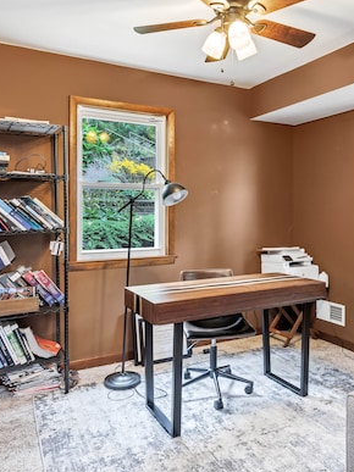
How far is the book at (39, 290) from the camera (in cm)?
308.6
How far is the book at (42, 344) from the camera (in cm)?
314.5
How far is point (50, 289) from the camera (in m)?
3.102
